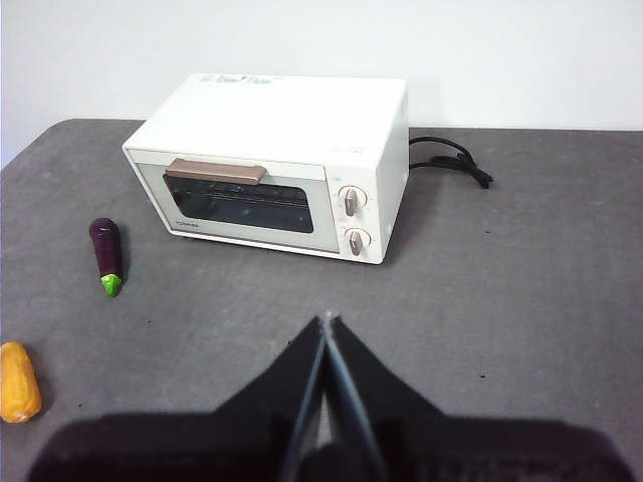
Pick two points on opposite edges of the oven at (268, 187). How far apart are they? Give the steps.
Physical span ≈ 26.4 cm
Endpoints: (267, 248), (272, 77)
Apparent span = √((272 - 267)² + (248 - 77)²) = 171 px
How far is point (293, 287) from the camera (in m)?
0.68
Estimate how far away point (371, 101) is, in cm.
62.6
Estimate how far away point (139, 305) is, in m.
0.69
